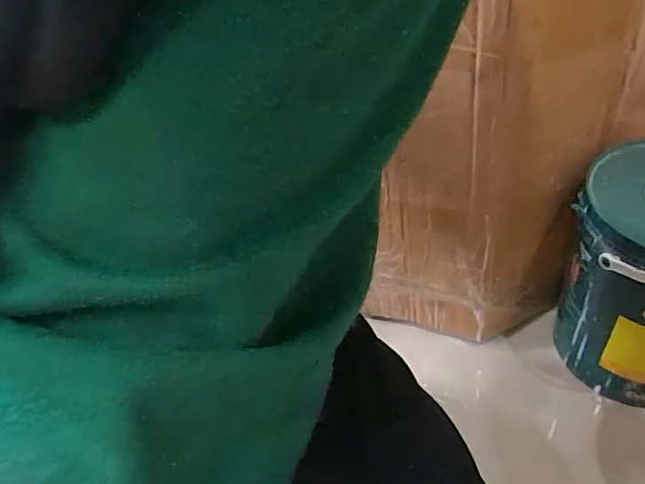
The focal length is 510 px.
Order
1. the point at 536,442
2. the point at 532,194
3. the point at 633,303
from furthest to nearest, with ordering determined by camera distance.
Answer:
1. the point at 536,442
2. the point at 532,194
3. the point at 633,303

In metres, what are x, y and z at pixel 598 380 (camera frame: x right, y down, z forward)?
(0.281, 0.140, 0.489)

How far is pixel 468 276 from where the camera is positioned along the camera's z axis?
0.500 meters

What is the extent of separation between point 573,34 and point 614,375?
1.068 feet

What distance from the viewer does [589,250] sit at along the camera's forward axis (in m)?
0.425

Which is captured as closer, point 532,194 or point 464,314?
point 532,194

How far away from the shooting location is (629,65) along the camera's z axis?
465 millimetres

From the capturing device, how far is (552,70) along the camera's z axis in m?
0.404

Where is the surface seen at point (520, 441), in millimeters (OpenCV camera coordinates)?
(224, 225, 552)

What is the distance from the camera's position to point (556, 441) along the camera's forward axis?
0.514m

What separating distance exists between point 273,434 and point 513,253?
40.1 cm

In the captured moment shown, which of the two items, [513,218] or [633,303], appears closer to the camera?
[633,303]

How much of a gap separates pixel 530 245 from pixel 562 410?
0.180 m

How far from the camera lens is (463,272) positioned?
0.502 m

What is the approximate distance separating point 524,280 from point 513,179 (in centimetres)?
13.4

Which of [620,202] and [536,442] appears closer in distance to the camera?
[620,202]

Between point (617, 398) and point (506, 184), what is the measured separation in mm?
251

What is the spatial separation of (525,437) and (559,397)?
63 mm

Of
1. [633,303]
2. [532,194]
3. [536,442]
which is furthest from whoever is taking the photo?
[536,442]

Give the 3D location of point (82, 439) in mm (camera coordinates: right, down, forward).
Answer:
(-59, 49, 137)

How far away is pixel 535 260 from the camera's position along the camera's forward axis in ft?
1.677

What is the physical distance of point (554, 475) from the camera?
1.666 feet

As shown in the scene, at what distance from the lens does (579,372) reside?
1.667 ft
